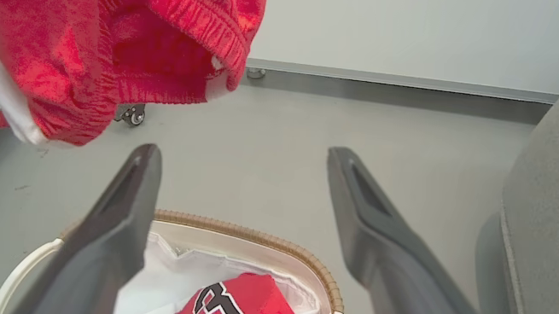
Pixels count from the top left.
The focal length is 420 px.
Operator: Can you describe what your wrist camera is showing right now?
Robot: Two dark gripper fingers reach in from the bottom of the view, above a grey floor. A red garment with white parts hangs at the upper left, and a rounded basket with a white lining at the bottom holds red and white fabric. A pale panel with casters beneath it stands in the background, and a grey surface is at the right edge.
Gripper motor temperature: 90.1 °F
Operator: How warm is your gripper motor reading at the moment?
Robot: 90.1 °F
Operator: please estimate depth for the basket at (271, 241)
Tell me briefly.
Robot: Roughly 418 millimeters.
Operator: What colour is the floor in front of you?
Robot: The floor is grey.
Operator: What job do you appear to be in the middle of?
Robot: Handling laundry with a basket
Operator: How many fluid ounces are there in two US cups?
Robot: 16 fluid ounces
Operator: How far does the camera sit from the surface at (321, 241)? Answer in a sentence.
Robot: The camera is 597 millimeters from the surface at (321, 241).
